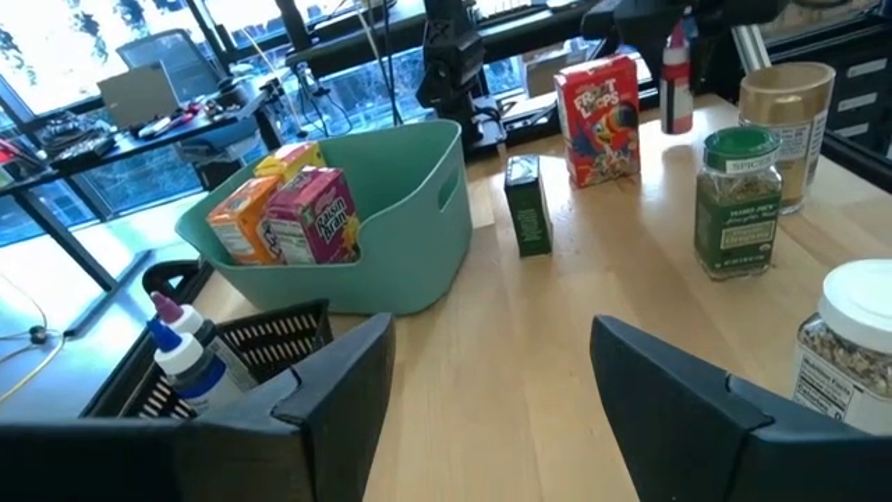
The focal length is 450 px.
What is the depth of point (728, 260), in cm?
33.4
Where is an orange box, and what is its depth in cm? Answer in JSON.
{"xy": [245, 222], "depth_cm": 41.3}
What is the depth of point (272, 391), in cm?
6.7
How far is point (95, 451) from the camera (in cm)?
3.5
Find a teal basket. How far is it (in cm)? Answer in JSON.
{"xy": [417, 209], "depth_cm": 35.5}
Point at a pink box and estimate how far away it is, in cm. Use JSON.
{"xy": [314, 229], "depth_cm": 40.6}
